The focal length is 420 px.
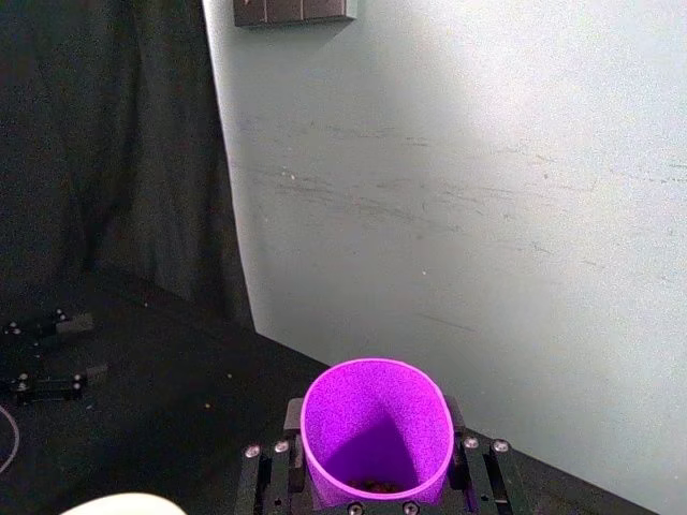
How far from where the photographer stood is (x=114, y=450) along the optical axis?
0.46m

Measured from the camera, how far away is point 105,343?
63.0cm

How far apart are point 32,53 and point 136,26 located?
187 mm

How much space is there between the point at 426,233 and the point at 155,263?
2.028 ft

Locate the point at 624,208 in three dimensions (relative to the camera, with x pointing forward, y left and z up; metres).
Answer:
(0.579, -0.389, 0.068)

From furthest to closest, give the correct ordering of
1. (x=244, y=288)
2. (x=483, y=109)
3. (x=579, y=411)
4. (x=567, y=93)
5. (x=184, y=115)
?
(x=244, y=288), (x=184, y=115), (x=579, y=411), (x=483, y=109), (x=567, y=93)

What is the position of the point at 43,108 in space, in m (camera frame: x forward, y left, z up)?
(0.750, 0.536, 0.268)

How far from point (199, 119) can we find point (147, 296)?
1.265ft

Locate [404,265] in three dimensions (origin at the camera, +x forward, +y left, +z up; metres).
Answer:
(0.810, -0.118, -0.014)

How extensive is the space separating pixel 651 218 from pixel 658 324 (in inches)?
6.15

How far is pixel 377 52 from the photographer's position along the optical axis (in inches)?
28.24

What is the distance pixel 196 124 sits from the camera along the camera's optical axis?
2.929ft

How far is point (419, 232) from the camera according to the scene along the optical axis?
772mm

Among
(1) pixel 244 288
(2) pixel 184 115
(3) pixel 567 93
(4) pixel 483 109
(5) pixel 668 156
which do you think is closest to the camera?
(5) pixel 668 156

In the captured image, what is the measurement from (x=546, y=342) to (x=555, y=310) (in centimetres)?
6.1

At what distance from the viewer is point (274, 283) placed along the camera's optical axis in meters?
1.04

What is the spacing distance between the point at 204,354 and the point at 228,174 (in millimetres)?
446

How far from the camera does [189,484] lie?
0.42m

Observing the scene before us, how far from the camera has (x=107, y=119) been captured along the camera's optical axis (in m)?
0.83

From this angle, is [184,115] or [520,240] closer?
[520,240]

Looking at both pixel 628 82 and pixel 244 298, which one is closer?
pixel 628 82

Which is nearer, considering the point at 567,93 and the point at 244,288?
the point at 567,93

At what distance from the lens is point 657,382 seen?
2.041ft
